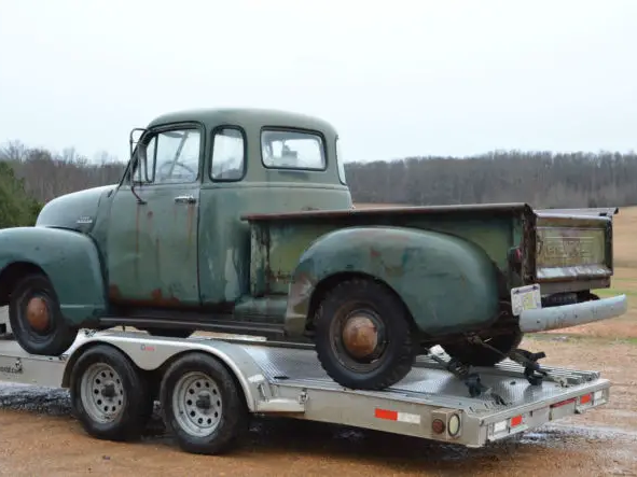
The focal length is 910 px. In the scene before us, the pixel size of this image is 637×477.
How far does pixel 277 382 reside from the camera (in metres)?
6.43

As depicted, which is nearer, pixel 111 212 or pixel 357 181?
pixel 111 212

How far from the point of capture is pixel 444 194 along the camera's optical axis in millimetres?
16593

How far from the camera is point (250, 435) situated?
7399 mm

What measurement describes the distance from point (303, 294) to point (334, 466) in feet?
3.98

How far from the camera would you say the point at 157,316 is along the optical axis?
25.1ft

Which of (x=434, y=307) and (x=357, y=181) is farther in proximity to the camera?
(x=357, y=181)

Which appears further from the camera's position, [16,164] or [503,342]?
[16,164]

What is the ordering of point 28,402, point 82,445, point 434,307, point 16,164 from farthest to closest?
point 16,164 > point 28,402 > point 82,445 > point 434,307

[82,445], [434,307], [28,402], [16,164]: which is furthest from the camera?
[16,164]

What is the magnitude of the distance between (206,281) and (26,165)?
2188 inches

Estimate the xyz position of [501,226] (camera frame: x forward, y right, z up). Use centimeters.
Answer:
(566, 114, 7)

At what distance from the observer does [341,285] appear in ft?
20.2

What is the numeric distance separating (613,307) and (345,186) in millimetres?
2688

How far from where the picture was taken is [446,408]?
568 cm

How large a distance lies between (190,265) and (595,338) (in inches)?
339

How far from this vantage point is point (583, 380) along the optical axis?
7.04 m

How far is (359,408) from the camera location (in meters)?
6.01

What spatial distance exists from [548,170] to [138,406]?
3119 centimetres

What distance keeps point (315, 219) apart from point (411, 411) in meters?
1.53

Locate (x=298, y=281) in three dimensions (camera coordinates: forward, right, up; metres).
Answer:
(6.27, -0.14, -0.30)

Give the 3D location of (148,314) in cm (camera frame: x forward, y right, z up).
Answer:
(770, -144, -65)

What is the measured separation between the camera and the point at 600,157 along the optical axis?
43.8m
